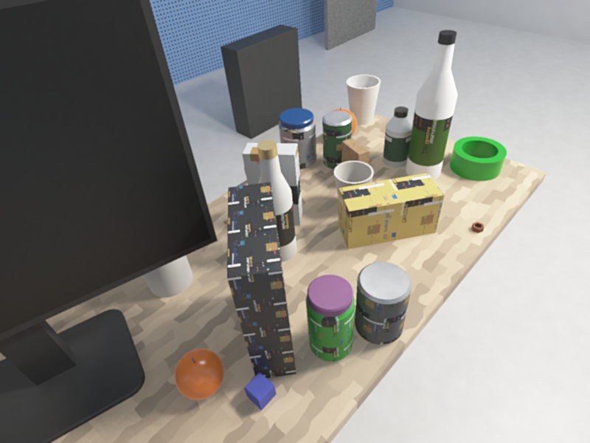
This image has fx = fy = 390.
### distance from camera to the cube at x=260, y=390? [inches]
The camera is 20.4 inches from the cube at x=260, y=390.

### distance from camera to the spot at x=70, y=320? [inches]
The camera is 25.9 inches from the spot at x=70, y=320.

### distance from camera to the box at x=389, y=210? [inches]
The camera is 27.1 inches from the box at x=389, y=210.

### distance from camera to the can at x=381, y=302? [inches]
The camera is 20.3 inches from the can at x=381, y=302.

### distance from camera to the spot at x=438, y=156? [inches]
The camera is 32.8 inches from the spot at x=438, y=156.

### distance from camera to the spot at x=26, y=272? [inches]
The camera is 17.9 inches from the spot at x=26, y=272.

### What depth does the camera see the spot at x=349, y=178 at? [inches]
Estimated at 32.0 inches.

